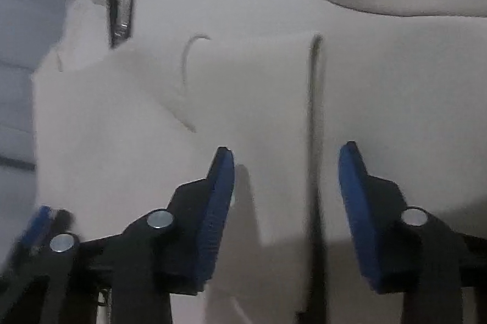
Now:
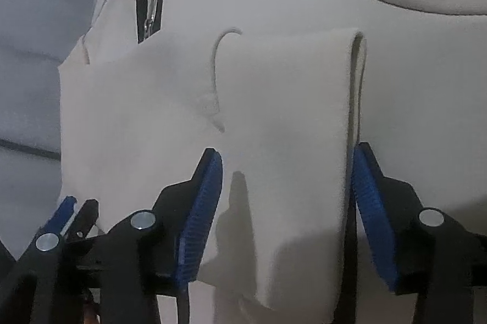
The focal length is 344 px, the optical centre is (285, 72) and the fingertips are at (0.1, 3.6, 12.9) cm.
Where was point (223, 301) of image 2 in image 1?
[214, 299]
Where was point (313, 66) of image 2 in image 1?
[277, 68]
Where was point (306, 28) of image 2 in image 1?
[270, 32]
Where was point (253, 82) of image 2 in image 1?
[220, 84]
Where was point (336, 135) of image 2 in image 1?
[299, 134]
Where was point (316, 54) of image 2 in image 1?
[280, 57]
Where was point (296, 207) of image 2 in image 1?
[267, 204]
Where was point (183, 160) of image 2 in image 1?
[155, 162]
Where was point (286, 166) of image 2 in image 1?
[256, 163]
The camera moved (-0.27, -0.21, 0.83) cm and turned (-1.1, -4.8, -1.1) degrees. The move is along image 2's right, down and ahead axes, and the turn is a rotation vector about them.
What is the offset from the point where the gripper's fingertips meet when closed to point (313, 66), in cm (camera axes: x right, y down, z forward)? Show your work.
In image 1: (277, 68)
Lens distortion: small
Without the rotation = (277, 68) rotated by (1.1, 4.8, 1.1) degrees = (306, 62)
Shift in x = 306 - 313 = -7 px, too small to triangulate
Depth: about 12.6 cm
Right of the camera = (x - centre x) * depth / focal length = (313 - 285) * 12.6 / 344 = 1.0 cm
Down from the camera = (y - centre y) * depth / focal length = (66 - 72) * 12.6 / 344 = -0.2 cm
Offset = (right, down, depth) - fingertips = (1.0, -0.2, 12.6) - (0.1, 3.6, 12.9) = (0.9, -3.8, -0.3) cm
Is that point where the fingertips would close? no
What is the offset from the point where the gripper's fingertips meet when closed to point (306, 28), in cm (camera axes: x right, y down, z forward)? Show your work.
In image 1: (270, 32)
Lens distortion: small
Without the rotation = (270, 32) rotated by (1.1, 4.8, 1.1) degrees = (300, 25)
Shift in x = 300 - 306 = -6 px, too small to triangulate
Depth: about 15.2 cm
Right of the camera = (x - centre x) * depth / focal length = (306 - 285) * 15.2 / 344 = 0.9 cm
Down from the camera = (y - centre y) * depth / focal length = (28 - 72) * 15.2 / 344 = -1.9 cm
Offset = (right, down, depth) - fingertips = (0.9, -1.9, 15.2) - (0.1, 3.6, 12.9) = (0.8, -5.5, 2.3) cm
Is that point where the fingertips would close? no
